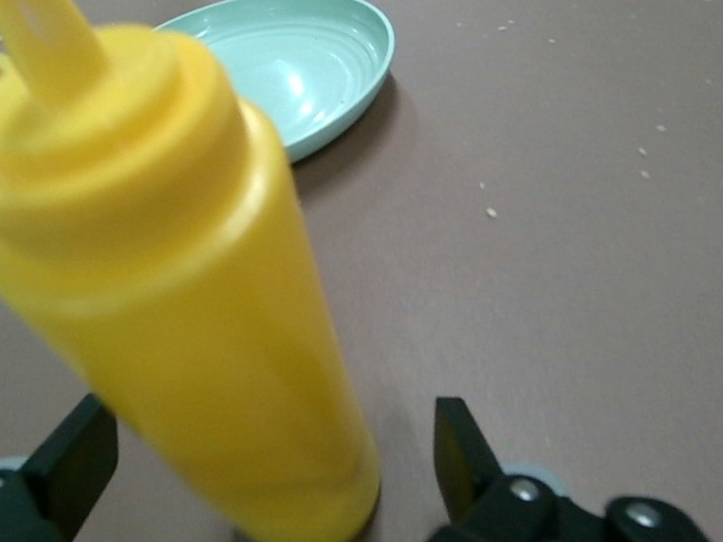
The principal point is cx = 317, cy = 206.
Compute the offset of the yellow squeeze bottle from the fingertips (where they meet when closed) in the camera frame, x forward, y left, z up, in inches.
[-4.0, 0.4, 2.4]
